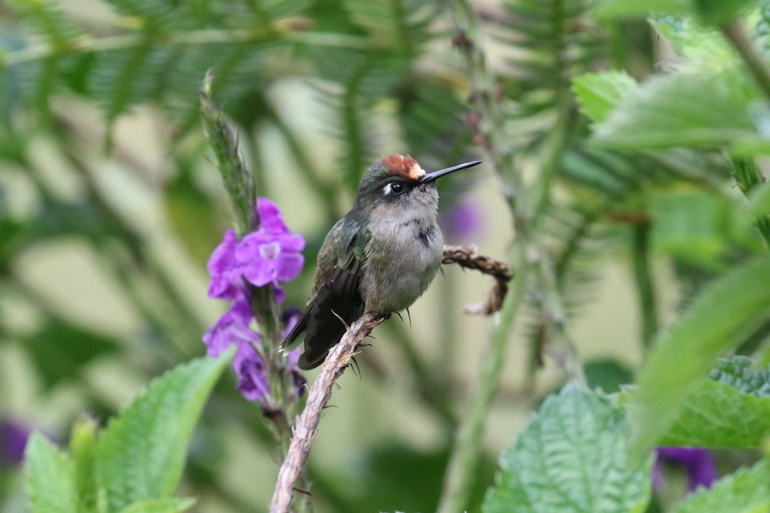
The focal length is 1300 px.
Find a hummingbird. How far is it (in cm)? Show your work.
Location: (375, 254)
Edge pixels: (301, 369), (466, 162)
Size in the image = sqrt((466 - 301)**2 + (369 - 162)**2) = 265 px
Physical size ~ 7.6 cm
Depth = focal length * physical size / size in the image = 1300 * 7.6 / 265 = 37.3 cm
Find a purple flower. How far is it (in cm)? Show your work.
Location: (231, 285)
Edge pixels: (243, 396), (262, 197)
Size in the image = sqrt((262 - 243)**2 + (396 - 197)**2) = 200 px
Physical size ~ 5.1 cm
Depth = focal length * physical size / size in the image = 1300 * 5.1 / 200 = 33.1 cm
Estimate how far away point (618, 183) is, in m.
0.520
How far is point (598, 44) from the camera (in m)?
0.489
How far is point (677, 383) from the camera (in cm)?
23.2
